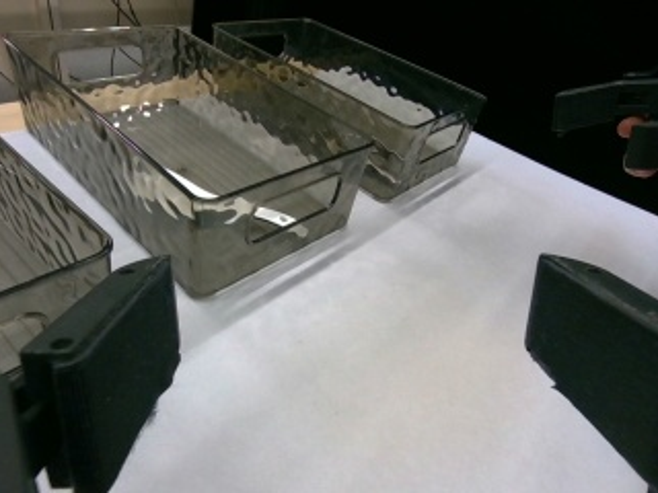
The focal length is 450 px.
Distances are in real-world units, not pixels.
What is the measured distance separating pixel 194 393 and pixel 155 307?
0.532 ft

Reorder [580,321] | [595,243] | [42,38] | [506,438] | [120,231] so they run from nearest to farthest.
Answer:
[580,321] → [506,438] → [120,231] → [42,38] → [595,243]

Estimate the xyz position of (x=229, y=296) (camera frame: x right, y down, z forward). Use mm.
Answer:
(-64, 32, 284)

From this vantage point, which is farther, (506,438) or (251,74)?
(251,74)

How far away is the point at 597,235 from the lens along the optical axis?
0.448 metres

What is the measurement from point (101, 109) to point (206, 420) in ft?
1.110

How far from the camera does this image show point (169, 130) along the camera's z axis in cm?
42.6

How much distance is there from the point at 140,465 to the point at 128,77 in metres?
0.368

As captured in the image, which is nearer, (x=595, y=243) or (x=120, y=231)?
(x=120, y=231)

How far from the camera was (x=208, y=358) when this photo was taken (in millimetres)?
246

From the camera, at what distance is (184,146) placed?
1.343 feet

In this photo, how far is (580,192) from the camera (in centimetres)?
52.1

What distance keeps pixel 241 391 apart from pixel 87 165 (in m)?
0.199

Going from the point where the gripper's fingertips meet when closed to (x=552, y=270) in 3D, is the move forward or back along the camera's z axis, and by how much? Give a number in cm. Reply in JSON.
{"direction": "back", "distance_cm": 3.5}

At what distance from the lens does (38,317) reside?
0.582 feet

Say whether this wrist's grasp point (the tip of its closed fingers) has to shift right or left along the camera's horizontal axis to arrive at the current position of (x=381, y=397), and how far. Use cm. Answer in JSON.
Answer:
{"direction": "right", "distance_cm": 2.2}

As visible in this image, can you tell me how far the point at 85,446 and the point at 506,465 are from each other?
231mm

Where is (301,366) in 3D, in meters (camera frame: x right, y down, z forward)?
(-0.016, 0.069, 0.255)

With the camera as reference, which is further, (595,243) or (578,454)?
(595,243)

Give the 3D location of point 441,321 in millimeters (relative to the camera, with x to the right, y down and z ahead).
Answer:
(76, 52, 308)

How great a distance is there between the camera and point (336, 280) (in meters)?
0.317

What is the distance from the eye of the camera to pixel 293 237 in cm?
31.2

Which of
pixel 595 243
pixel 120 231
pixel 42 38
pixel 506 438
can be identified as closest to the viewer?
pixel 506 438

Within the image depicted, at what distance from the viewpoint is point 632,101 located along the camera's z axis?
28.9 cm

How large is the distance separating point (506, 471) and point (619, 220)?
36.3 cm

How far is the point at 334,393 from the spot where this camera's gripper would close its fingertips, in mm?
151

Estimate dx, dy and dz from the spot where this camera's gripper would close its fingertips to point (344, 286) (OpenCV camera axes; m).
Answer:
(0.004, 0.021, 0.200)
